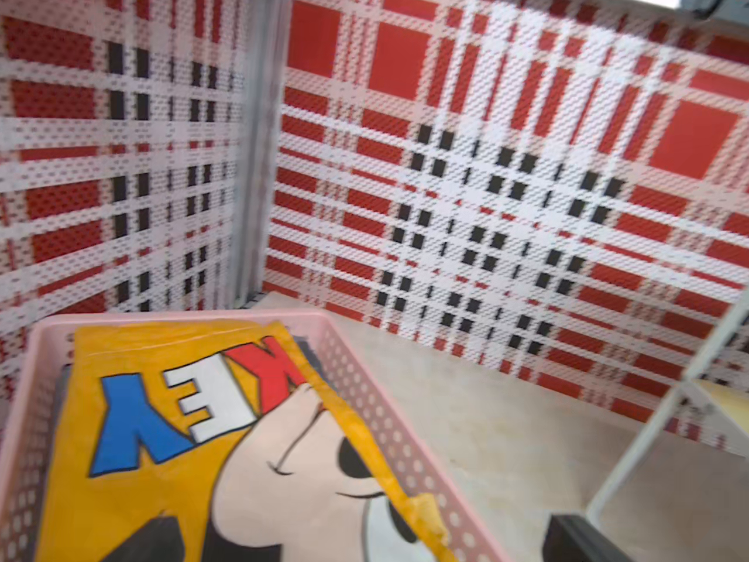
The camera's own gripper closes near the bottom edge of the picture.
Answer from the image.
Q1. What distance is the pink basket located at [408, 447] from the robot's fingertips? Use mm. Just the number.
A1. 222

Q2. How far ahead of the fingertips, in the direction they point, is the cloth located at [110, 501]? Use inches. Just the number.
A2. 3.2

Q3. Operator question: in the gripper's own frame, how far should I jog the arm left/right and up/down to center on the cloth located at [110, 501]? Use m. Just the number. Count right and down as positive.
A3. (-0.131, 0.088)

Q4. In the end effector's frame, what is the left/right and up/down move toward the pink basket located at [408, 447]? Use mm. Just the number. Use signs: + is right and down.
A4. (37, 139)

